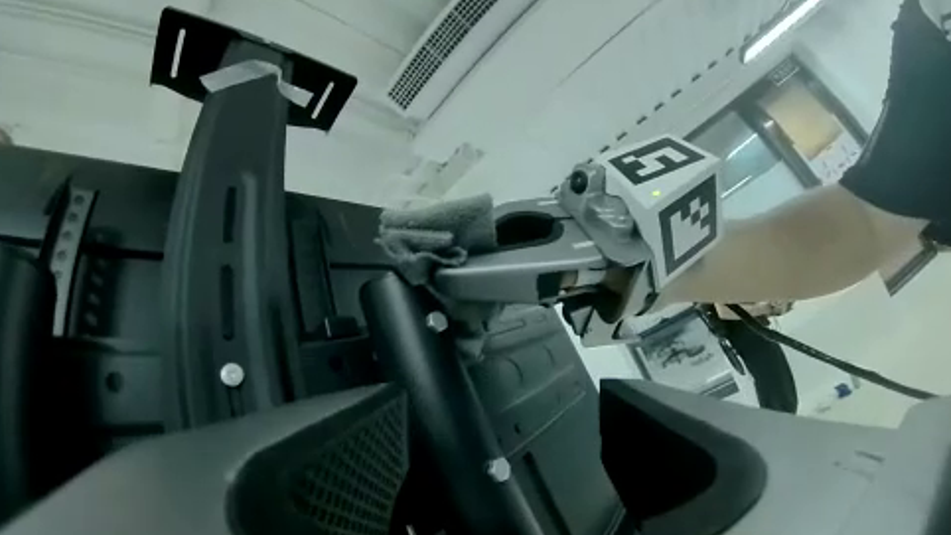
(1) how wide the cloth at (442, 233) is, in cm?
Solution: Looks like 3.5 cm.
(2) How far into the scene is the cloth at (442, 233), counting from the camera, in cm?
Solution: About 16.5 cm from the camera.
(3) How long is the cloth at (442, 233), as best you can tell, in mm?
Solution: Roughly 65 mm.
